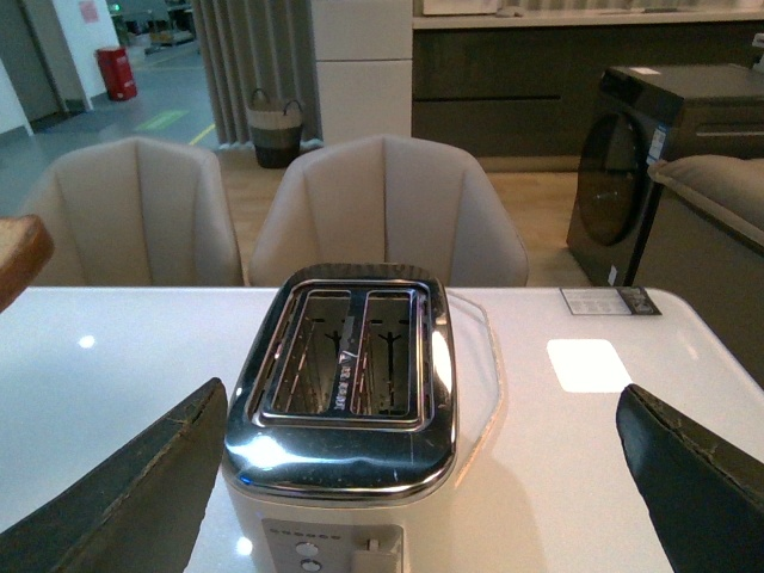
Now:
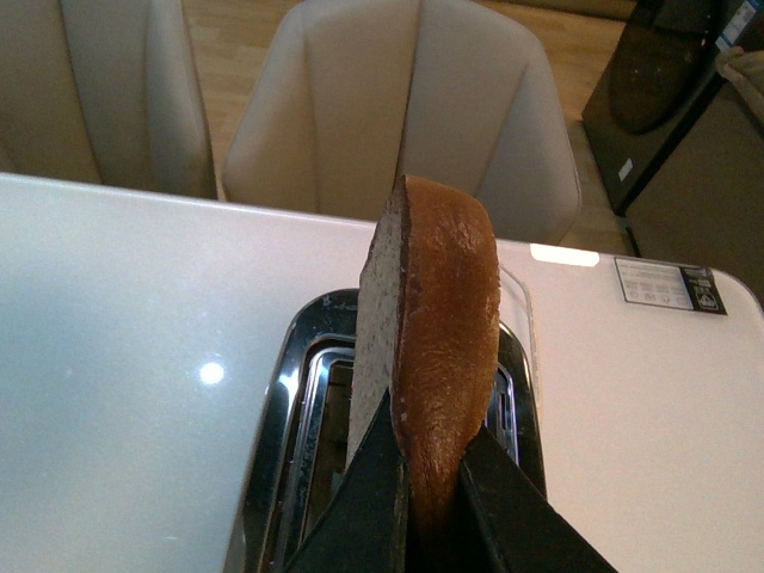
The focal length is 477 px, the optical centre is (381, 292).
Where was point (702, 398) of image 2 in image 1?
[647, 371]
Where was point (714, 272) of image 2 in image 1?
[648, 290]
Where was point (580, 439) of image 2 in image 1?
[541, 406]
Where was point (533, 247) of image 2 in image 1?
[493, 289]
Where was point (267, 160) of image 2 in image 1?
[281, 257]
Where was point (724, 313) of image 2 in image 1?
[658, 313]
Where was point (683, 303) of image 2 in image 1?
[622, 311]
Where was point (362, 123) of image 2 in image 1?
[352, 230]
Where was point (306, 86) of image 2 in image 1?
[307, 206]
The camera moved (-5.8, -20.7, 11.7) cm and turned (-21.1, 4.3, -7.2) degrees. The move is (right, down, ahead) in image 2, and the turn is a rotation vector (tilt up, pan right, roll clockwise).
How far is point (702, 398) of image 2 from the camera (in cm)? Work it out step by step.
In image 1: (647, 371)
Lens distortion: small
Without the rotation = (647, 371) rotated by (21.1, -4.3, 7.2) degrees = (600, 224)
Shift in y = 224 - 398 = -174 px
Pixels from centre = 224 - 292 = -68 px
Depth = (focal length × move down - pixels from centre × move ahead) / shift = (477 × (-20.7) - (-68) × 11.7) / (-174) = (-9873.9 - (-795.6)) / (-174) = -9078.3 / (-174) = 52.2 cm
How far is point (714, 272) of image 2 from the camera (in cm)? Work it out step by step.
In image 1: (648, 290)
Lens distortion: small
Without the rotation = (648, 290) rotated by (21.1, -4.3, 7.2) degrees = (626, 143)
Shift in y = 143 - 272 = -129 px
Pixels from centre = 143 - 292 = -149 px
Depth = (focal length × move down - pixels from centre × move ahead) / shift = (477 × (-20.7) - (-149) × 11.7) / (-129) = (-9873.9 - (-1743.3)) / (-129) = -8130.6 / (-129) = 63.0 cm
